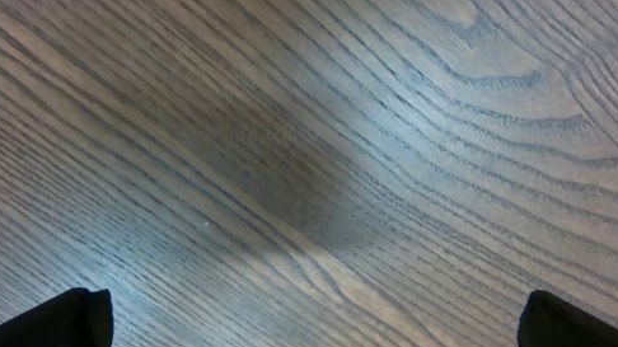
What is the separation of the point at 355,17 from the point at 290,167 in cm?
6.9

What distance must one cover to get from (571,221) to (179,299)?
192 millimetres

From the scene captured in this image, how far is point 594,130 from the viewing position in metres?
0.191

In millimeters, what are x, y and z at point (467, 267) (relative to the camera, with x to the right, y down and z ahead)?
(77, 46, 203)

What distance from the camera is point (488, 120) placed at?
18.6 cm

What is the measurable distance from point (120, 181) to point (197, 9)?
80mm

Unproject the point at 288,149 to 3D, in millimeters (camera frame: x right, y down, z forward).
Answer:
(-9, -11, 181)

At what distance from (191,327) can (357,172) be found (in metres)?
0.109

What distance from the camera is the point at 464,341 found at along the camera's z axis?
0.213 meters

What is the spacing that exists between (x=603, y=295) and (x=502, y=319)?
5.3cm

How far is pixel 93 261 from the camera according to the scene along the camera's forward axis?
0.612ft

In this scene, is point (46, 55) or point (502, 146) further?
point (502, 146)

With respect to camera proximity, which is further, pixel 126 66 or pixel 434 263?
pixel 434 263

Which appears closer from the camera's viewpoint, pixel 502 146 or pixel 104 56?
pixel 104 56

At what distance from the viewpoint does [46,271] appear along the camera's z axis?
0.609 ft

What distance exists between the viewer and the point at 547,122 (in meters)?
0.189

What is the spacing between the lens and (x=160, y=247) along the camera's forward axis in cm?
18.7

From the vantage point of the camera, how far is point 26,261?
184 mm

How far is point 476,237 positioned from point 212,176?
0.127 metres

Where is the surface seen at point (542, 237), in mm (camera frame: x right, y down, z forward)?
(113, 31, 202)

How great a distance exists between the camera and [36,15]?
0.524 feet
